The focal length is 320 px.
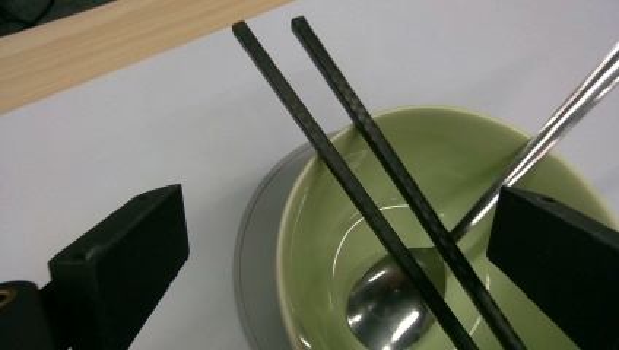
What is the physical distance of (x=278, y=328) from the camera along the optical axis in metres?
0.15

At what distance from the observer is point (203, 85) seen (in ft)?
0.70

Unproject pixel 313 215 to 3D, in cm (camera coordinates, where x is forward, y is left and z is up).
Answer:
(13.0, -0.1, -1.6)

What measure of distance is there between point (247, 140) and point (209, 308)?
9.8cm

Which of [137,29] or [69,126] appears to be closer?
[69,126]

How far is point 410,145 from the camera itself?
142 millimetres

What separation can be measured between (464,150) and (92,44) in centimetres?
28.3

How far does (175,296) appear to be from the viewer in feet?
0.53

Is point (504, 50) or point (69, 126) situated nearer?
point (69, 126)

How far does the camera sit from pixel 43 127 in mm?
197

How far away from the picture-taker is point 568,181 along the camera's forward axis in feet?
0.40

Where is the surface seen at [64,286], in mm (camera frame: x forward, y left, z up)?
(54, 42, -19)

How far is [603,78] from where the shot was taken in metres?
0.11

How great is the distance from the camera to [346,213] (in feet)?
0.52

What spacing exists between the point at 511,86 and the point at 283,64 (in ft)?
0.54

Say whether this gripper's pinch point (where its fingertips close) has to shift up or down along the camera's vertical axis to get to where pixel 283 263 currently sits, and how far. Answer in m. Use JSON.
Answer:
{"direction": "down", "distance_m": 0.021}

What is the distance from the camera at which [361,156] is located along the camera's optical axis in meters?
0.14

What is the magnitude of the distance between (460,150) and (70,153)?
218 millimetres

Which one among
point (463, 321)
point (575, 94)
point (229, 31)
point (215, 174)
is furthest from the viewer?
point (229, 31)

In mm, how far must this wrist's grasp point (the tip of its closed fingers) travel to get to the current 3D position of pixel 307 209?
15

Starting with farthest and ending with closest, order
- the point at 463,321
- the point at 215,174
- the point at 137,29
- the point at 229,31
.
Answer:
1. the point at 137,29
2. the point at 229,31
3. the point at 215,174
4. the point at 463,321

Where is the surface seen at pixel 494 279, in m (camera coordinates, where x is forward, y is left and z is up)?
(0.154, -0.090, -0.051)

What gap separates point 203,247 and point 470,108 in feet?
0.63

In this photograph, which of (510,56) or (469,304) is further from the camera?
(510,56)

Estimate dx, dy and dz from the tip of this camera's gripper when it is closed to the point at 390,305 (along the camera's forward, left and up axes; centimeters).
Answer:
(1.8, -2.4, -4.7)

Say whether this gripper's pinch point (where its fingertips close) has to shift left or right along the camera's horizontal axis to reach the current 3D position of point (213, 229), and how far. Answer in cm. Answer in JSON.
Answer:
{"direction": "left", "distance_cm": 6.3}

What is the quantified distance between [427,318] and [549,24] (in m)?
0.26
